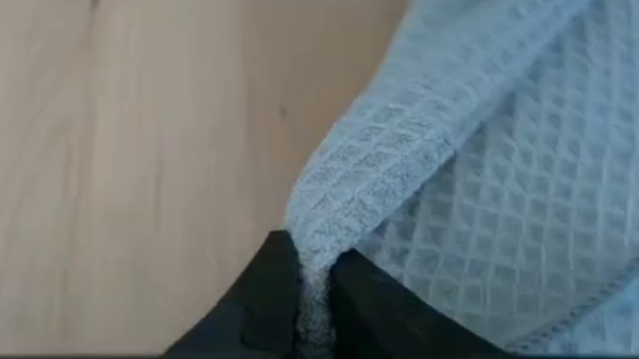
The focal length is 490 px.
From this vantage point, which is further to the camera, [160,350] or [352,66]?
[352,66]

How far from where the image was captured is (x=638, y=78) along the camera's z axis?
155 millimetres

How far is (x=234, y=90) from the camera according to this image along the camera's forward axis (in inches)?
6.10

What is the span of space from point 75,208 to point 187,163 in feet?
0.117

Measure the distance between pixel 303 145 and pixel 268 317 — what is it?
8.7 centimetres

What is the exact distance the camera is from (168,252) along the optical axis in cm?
13.6

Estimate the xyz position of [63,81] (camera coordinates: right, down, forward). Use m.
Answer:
(-0.084, -0.032, 0.152)

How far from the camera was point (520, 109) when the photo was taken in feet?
0.466

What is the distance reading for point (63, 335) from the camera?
0.126 metres

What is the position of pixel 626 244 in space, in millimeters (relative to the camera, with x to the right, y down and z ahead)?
(77, 17, 132)

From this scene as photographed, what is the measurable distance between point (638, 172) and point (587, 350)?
0.053 m

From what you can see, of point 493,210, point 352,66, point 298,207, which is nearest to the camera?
point 298,207

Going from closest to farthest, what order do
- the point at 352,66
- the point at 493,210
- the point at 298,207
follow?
the point at 298,207, the point at 493,210, the point at 352,66

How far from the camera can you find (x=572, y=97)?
0.486 feet

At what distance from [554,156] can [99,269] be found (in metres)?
0.130

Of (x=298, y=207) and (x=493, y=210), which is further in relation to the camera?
(x=493, y=210)

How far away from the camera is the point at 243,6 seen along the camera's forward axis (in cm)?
16.7

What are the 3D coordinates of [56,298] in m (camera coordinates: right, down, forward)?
(-0.074, 0.033, 0.129)

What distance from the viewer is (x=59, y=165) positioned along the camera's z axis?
142mm

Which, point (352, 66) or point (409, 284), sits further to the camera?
point (352, 66)

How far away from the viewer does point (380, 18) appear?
161mm

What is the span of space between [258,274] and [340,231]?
0.073 feet

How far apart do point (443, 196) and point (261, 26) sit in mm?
85
